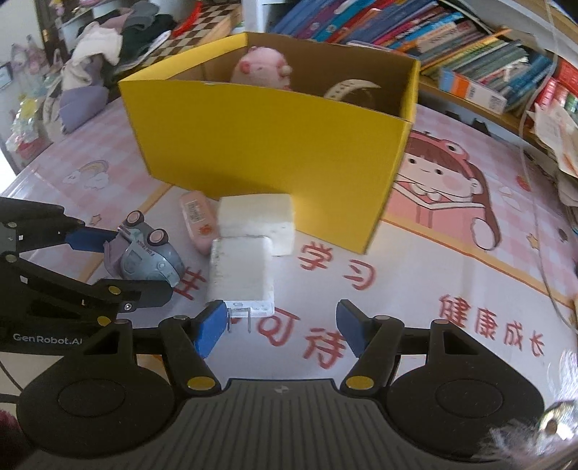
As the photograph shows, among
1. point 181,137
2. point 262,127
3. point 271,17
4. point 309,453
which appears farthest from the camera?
point 271,17

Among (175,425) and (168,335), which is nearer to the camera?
(175,425)

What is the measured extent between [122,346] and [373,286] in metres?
0.173

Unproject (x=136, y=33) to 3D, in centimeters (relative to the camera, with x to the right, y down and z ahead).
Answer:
(-35.9, -51.7, 44.9)

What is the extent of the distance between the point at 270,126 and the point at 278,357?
0.145 meters

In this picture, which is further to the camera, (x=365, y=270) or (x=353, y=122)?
(x=365, y=270)

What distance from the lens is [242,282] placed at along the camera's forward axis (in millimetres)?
167

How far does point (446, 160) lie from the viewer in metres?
0.302

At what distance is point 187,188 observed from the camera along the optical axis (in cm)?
25.6

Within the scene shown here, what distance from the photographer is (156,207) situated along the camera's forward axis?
0.244m

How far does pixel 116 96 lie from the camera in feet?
1.484

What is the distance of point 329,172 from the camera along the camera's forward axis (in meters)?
0.163

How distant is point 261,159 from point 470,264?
205 mm

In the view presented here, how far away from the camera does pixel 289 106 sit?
0.139 meters

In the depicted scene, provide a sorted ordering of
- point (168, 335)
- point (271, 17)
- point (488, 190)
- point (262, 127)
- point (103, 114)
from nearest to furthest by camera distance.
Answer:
point (168, 335)
point (262, 127)
point (488, 190)
point (103, 114)
point (271, 17)

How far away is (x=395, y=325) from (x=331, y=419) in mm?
52

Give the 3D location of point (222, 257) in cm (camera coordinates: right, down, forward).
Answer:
(-3.9, 1.1, 17.8)

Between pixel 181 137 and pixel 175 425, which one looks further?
pixel 181 137

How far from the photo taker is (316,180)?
6.81 inches

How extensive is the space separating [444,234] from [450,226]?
0.052 feet

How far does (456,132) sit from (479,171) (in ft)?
0.353

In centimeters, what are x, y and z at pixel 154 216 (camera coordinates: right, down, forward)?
(-12.0, -2.3, 23.7)

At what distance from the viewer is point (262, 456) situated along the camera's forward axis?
34 millimetres
